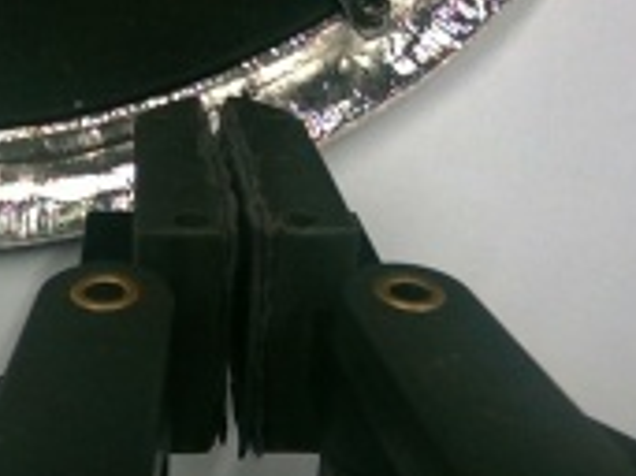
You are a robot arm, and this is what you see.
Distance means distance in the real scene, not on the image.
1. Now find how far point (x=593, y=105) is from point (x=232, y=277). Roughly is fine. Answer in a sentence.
Measured in 3D, the distance from point (x=232, y=277) to point (x=593, y=105) is 7 cm.
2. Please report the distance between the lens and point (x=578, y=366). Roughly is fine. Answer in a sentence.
Relative to the camera, point (x=578, y=366) sits at a depth of 11 cm.
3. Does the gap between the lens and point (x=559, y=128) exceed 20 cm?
no
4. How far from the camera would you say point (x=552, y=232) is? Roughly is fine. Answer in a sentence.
The range from the camera to point (x=552, y=232) is 12 cm.
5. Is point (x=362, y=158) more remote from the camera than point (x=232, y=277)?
yes
